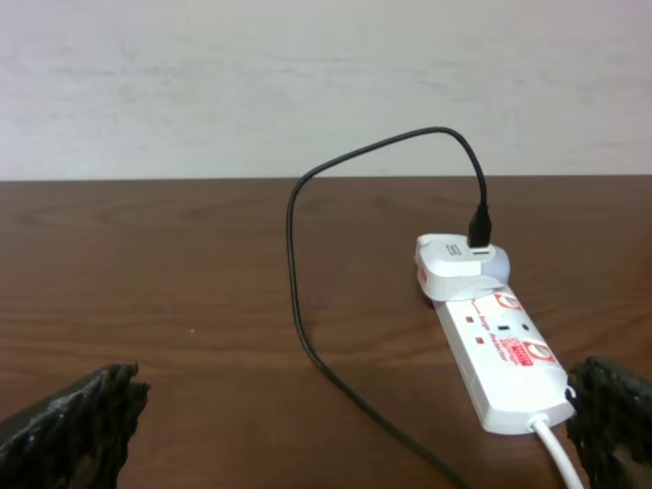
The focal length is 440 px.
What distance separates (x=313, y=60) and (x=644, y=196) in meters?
0.459

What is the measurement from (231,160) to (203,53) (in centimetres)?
13.8

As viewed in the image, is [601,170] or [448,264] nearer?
[448,264]

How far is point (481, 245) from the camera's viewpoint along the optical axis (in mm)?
354

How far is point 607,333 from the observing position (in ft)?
1.115

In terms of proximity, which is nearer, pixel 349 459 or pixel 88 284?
pixel 349 459

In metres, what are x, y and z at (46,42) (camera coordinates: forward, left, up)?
(0.525, 0.327, 0.236)

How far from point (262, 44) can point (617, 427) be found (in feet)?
1.799

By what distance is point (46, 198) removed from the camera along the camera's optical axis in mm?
563

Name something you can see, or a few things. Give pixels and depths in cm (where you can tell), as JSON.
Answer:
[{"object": "charger cable", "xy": [294, 275]}, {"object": "socket", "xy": [499, 345], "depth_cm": 30.1}, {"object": "white adapter", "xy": [454, 265], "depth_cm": 33.8}]

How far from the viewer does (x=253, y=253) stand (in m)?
0.450

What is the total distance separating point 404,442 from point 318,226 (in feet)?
0.902

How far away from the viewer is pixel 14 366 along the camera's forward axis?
327mm

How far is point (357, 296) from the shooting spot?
38.7 cm

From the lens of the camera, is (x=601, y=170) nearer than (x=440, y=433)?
No

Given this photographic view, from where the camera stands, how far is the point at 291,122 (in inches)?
22.96

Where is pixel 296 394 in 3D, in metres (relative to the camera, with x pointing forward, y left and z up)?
(0.300, 0.020, -0.102)

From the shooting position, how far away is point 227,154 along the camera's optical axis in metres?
0.603
